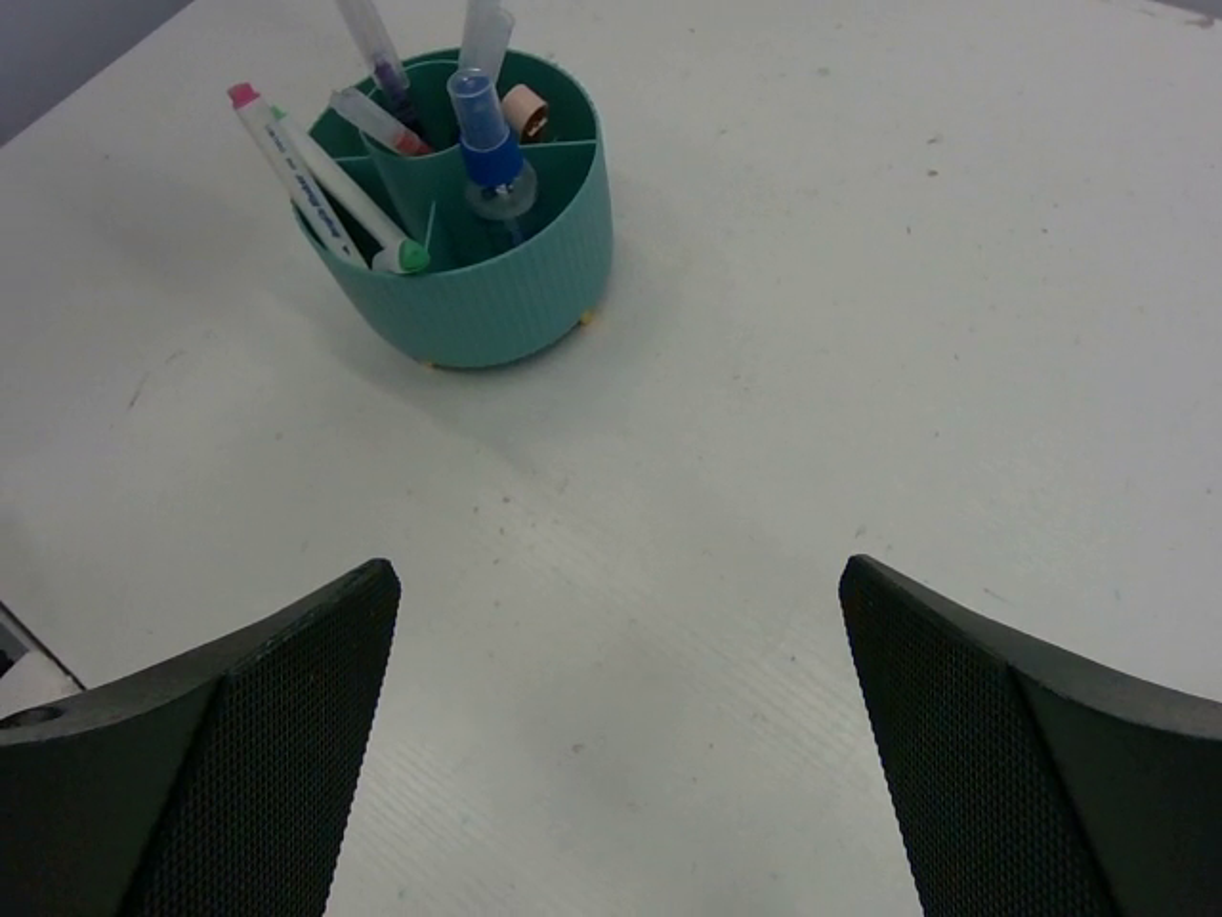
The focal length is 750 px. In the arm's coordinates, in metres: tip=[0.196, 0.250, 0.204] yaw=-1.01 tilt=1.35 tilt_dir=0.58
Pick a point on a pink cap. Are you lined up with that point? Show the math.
Pink cap: pixel (243, 94)
Spot straight below the gripper: (672, 715)
Offset right in the picture ~ -0.164 m
Offset up in the picture ~ 0.227 m
Picture right, in the arm's axes = (cos(yaw), sin(yaw)) = (cos(-1.01), sin(-1.01)) = (0.532, -0.847)
Picture up, in the arm's axes = (-sin(yaw), cos(yaw)) = (0.847, 0.532)
Move = offset right * picture right + offset up * picture up = -0.164 * (0.532, -0.847) + 0.227 * (0.847, 0.532) = (0.105, 0.260) m
Goal = tip + move = (0.196, 0.250) + (0.105, 0.260) = (0.301, 0.510) m
Distance to move = sqrt(0.105**2 + 0.260**2) = 0.280 m
Lined up (within 0.02 m)? 0.280 >= 0.02, so no
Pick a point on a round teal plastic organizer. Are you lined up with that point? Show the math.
Round teal plastic organizer: pixel (485, 306)
Spot straight below the gripper: (672, 715)
Offset right in the picture ~ -0.075 m
Offset up in the picture ~ 0.166 m
Picture right, in the arm's axes = (cos(yaw), sin(yaw)) = (cos(-1.01), sin(-1.01)) = (0.532, -0.847)
Picture up, in the arm's axes = (-sin(yaw), cos(yaw)) = (0.847, 0.532)
Move = offset right * picture right + offset up * picture up = -0.075 * (0.532, -0.847) + 0.166 * (0.847, 0.532) = (0.101, 0.152) m
Goal = tip + move = (0.196, 0.250) + (0.101, 0.152) = (0.297, 0.402) m
Distance to move = sqrt(0.101**2 + 0.152**2) = 0.182 m
Lined up (within 0.02 m)? 0.182 >= 0.02, so no
